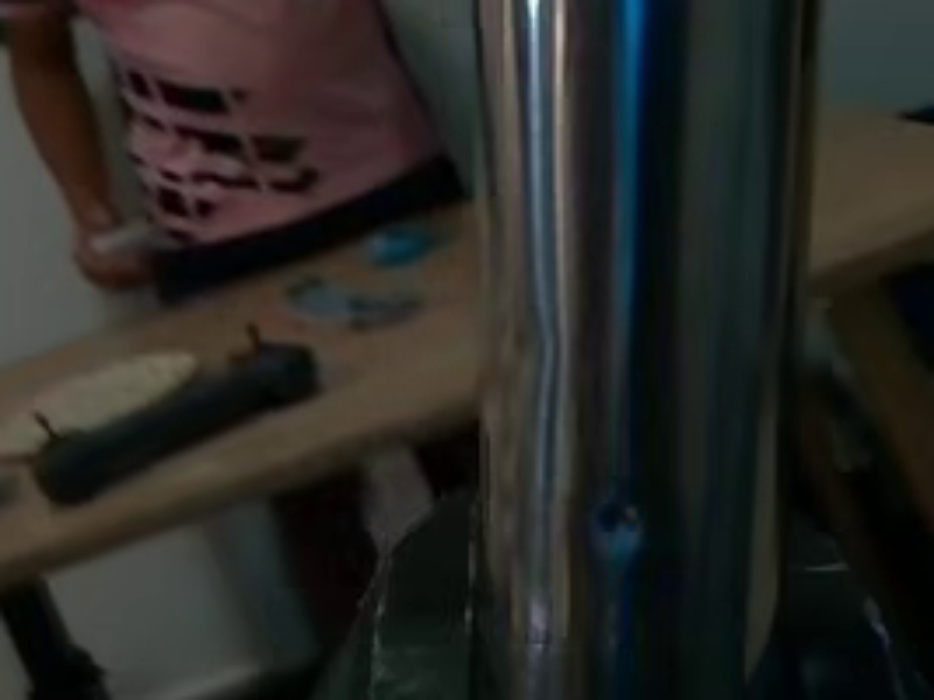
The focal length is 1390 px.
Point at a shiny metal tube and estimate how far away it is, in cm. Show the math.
Location: (631, 257)
Edges: (486, 355), (787, 366)
Size in pixels = sqrt((787 - 486)**2 + (366 - 355)**2) = 301 px
Actual size ~ 1.5 cm
Distance = focal length * actual size / size in pixels = 1390 * 1.5 / 301 = 6.9 cm
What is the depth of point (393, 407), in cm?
83.7
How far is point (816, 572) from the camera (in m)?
0.085
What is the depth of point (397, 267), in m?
1.175
